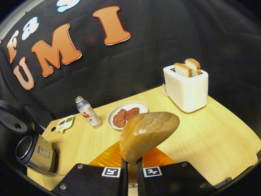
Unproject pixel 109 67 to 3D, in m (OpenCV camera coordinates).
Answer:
(-0.128, -0.212, 0.622)

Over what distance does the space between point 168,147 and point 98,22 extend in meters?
0.770

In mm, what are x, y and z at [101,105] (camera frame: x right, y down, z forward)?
(-214, 67, 765)

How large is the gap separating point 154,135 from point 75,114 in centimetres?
80.5

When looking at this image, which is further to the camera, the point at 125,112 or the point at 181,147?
the point at 125,112

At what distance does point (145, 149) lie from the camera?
81 millimetres

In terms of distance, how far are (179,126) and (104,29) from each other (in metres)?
0.676

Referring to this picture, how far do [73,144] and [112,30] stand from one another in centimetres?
74.2

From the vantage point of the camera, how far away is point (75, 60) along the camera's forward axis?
1.854 feet

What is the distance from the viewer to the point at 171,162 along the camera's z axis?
8.2cm

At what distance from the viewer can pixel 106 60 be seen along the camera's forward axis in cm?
59.7

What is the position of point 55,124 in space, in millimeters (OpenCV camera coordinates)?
(-608, 259, 688)

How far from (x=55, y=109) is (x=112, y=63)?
2.137 feet

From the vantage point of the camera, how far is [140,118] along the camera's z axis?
3.38 inches

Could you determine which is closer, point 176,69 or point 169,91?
point 176,69

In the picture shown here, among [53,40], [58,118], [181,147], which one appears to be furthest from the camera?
[58,118]

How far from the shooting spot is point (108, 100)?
74.6 centimetres

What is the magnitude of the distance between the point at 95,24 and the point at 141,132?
2.236 ft

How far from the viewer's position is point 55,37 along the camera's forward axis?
442 millimetres

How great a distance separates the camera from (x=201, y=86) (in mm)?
311

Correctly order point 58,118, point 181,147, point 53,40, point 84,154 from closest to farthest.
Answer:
1. point 181,147
2. point 84,154
3. point 53,40
4. point 58,118

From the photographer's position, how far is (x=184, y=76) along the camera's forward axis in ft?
1.158
